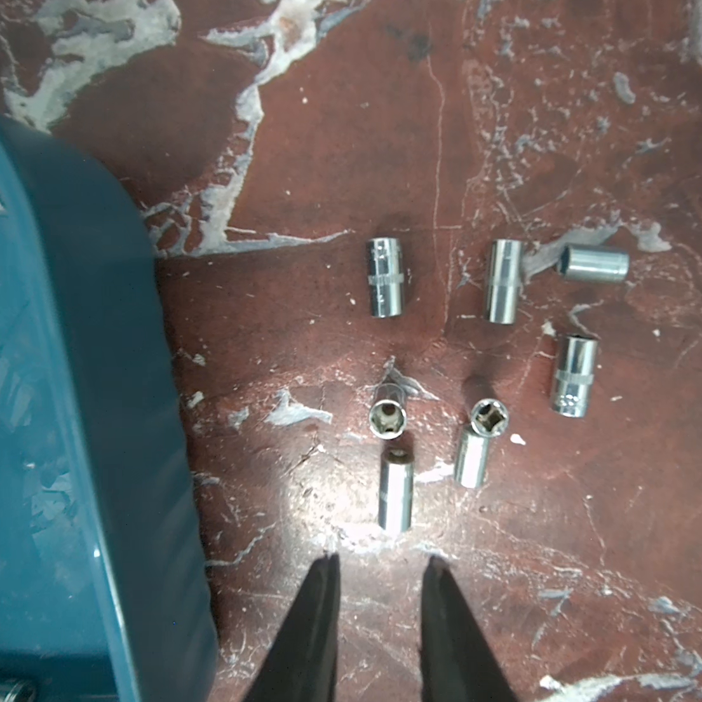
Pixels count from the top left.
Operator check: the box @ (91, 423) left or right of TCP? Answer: left
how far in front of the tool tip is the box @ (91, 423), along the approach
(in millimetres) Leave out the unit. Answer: 20
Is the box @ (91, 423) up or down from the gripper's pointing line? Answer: up
